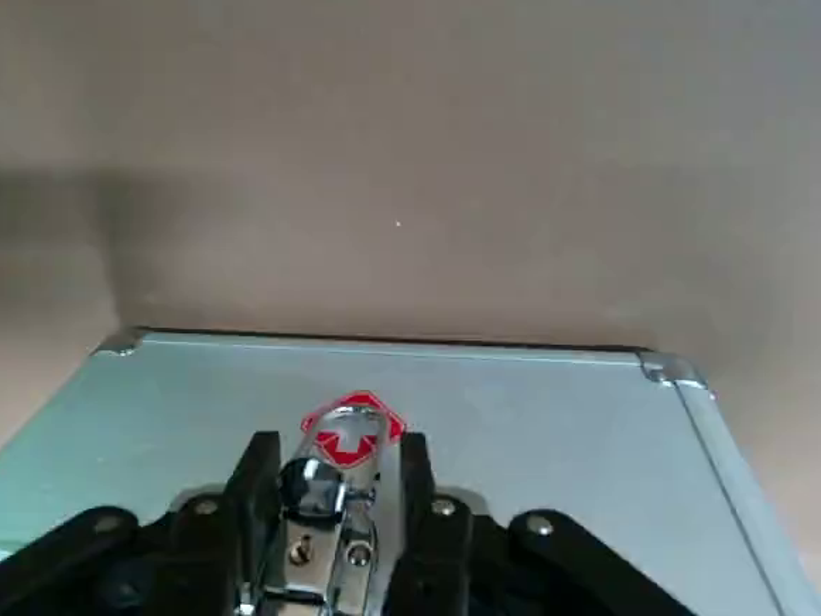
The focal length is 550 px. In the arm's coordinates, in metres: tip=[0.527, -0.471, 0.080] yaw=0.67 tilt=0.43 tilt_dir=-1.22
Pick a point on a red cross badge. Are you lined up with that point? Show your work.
Red cross badge: at (352, 425)
Going straight down, the gripper lands at: (345, 450)
Offset right in the picture ~ 0.001 m
Offset up in the picture ~ 0.001 m
Picture right, in the arm's axes = (cos(yaw), sin(yaw)) = (cos(0.67), sin(0.67)) = (0.784, 0.621)
Picture up, in the arm's axes = (-sin(yaw), cos(yaw)) = (-0.621, 0.784)
Move = offset right * picture right + offset up * picture up = 0.001 * (0.784, 0.621) + 0.001 * (-0.621, 0.784) = (0.000, 0.001) m
Target = tip + move = (0.527, -0.471) + (0.000, 0.001) = (0.527, -0.470) m
Distance to move = sqrt(0.000**2 + 0.001**2) = 0.001 m
Lined up (within 0.02 m)? 0.001 < 0.02, so yes
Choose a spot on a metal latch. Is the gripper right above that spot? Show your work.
Metal latch: at (320, 505)
Going straight down, the gripper lands at: (345, 450)
Offset right in the picture ~ -0.001 m
Offset up in the picture ~ 0.011 m (measured in the arm's xy plane; from this camera angle, the point appears below the landing spot)
Picture right, in the arm's axes = (cos(yaw), sin(yaw)) = (cos(0.67), sin(0.67)) = (0.784, 0.621)
Picture up, in the arm's axes = (-sin(yaw), cos(yaw)) = (-0.621, 0.784)
Move = offset right * picture right + offset up * picture up = -0.001 * (0.784, 0.621) + 0.011 * (-0.621, 0.784) = (-0.008, 0.008) m
Target = tip + move = (0.527, -0.471) + (-0.008, 0.008) = (0.519, -0.463) m
Distance to move = sqrt((-0.008)**2 + 0.008**2) = 0.011 m
Lined up (within 0.02 m)? 0.011 < 0.02, so yes
